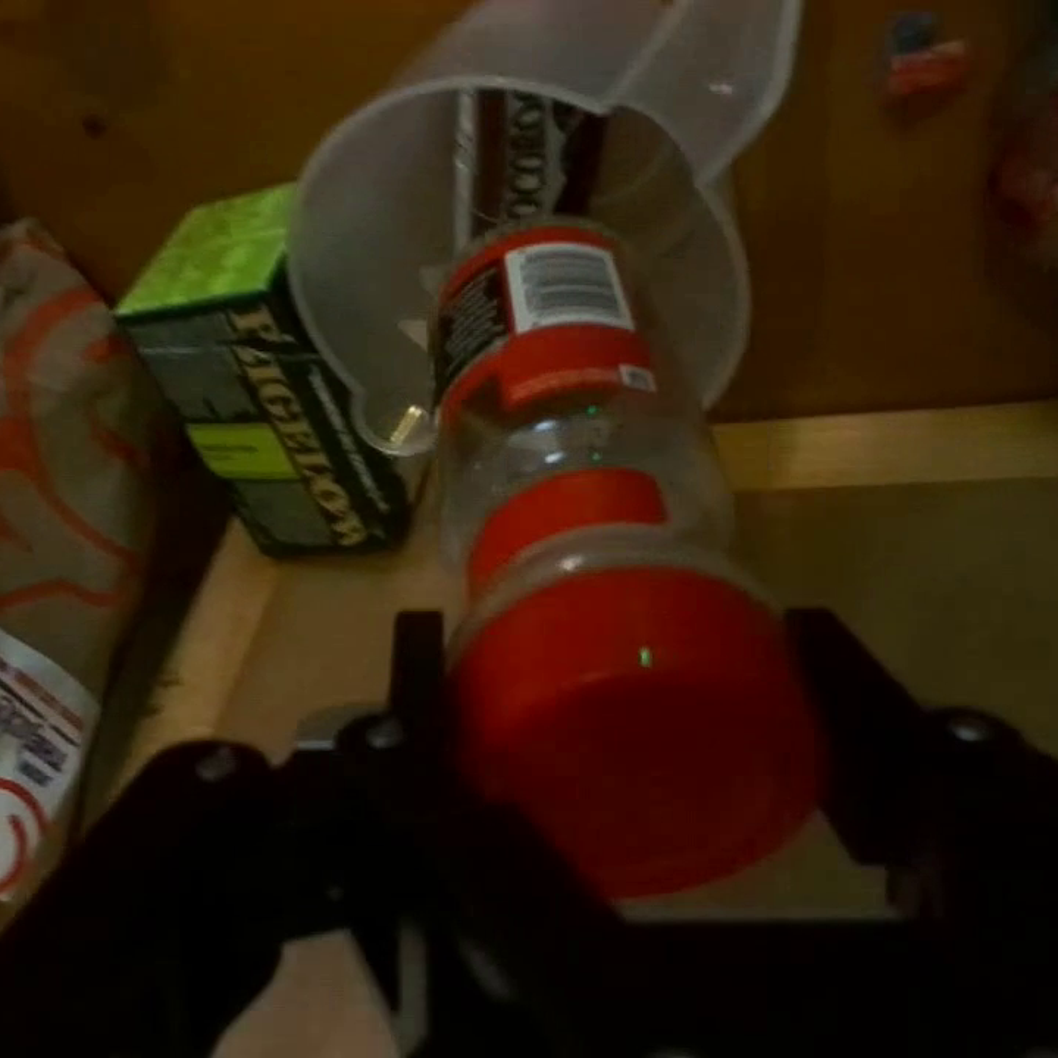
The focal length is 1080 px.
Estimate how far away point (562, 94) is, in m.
0.266
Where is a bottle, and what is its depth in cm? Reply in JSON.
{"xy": [632, 717], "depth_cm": 13.6}
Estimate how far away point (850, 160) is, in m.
0.374
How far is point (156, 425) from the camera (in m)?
0.494
